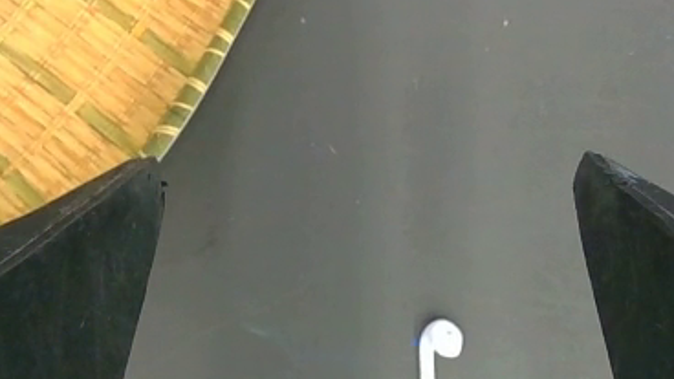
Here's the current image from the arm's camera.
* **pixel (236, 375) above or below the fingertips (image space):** Below
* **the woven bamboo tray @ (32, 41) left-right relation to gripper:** Left
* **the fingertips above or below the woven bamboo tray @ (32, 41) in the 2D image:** Below
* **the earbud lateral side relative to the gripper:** Right
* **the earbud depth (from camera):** 323 mm
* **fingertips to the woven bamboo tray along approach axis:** 158 mm
